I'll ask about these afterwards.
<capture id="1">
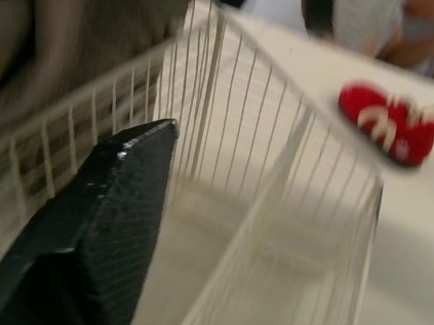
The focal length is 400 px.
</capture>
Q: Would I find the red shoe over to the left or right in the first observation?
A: right
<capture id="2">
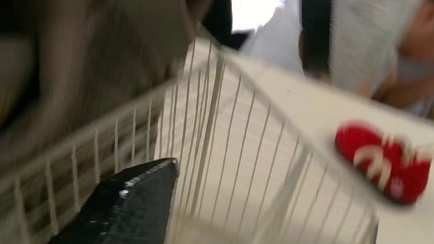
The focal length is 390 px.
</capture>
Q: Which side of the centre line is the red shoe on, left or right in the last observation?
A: right
